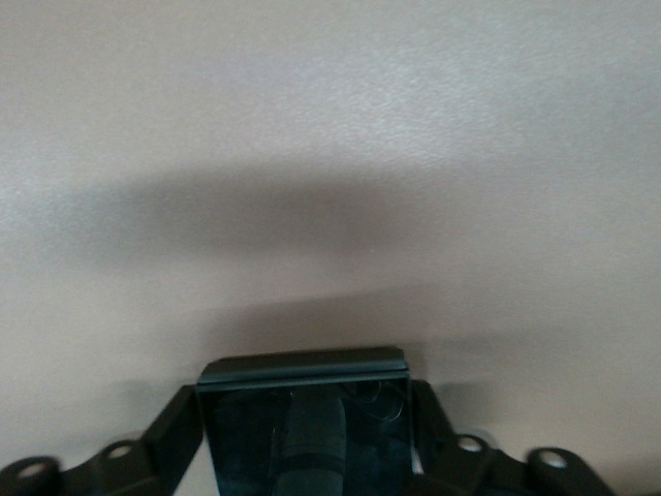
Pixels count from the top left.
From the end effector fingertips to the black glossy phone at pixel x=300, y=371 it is 0.04 m.
